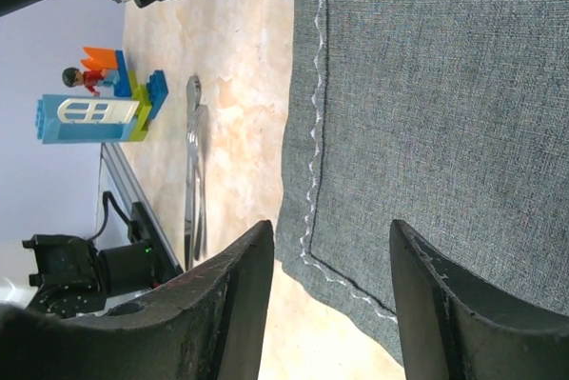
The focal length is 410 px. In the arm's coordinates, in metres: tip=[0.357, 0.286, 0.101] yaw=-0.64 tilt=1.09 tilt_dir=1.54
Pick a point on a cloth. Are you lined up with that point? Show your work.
Cloth: pixel (518, 100)
Spot straight below the gripper: (458, 207)
Offset right in the picture ≈ 0.031 m
Offset up in the picture ≈ 0.050 m
Picture right, in the arm's axes = (cos(yaw), sin(yaw)) = (cos(-0.64), sin(-0.64)) = (0.802, -0.597)
Picture up, in the arm's axes = (-sin(yaw), cos(yaw)) = (0.597, 0.802)
Move = offset right × picture right + offset up × picture up = 0.031 × (0.802, -0.597) + 0.050 × (0.597, 0.802) = (0.055, 0.022) m
Goal = tip + move = (0.357, 0.286) + (0.055, 0.022) = (0.412, 0.308) m
Length of the move = √(0.055² + 0.022²) = 0.059 m
Lined up (within 0.02 m)? 0.059 ≥ 0.02, so no
